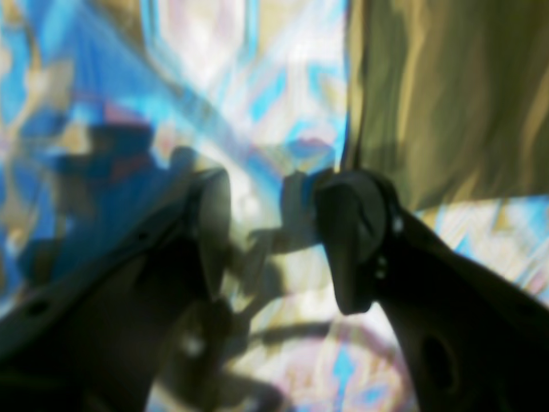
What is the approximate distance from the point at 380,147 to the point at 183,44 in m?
0.07

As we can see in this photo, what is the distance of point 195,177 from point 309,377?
0.335ft

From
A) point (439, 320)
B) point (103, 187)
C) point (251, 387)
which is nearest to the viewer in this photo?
point (439, 320)

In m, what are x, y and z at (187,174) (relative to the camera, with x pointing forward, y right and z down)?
(0.100, -0.027, -0.010)

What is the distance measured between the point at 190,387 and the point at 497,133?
16.6 cm

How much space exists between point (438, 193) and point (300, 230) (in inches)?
2.58

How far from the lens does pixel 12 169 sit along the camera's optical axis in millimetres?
89

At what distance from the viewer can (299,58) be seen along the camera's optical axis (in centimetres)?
9.8

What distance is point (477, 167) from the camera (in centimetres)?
13.1

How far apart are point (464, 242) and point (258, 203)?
0.339ft

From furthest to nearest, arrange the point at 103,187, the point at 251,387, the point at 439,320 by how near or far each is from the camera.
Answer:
the point at 251,387 > the point at 103,187 > the point at 439,320

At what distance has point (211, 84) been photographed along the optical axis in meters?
0.09

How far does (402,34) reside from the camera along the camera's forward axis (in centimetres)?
10.5

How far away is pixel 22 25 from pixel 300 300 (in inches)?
4.71

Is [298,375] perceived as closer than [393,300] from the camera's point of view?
No

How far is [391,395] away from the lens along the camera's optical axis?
0.15m

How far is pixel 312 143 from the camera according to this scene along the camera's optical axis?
108 millimetres

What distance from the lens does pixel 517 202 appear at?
0.14m

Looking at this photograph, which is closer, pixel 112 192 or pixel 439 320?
pixel 439 320

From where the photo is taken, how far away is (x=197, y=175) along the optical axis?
101 millimetres

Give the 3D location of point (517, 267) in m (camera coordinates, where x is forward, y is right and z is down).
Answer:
(0.157, 0.129, 0.033)

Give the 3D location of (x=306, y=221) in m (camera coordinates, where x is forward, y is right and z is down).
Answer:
(0.115, 0.012, 0.006)
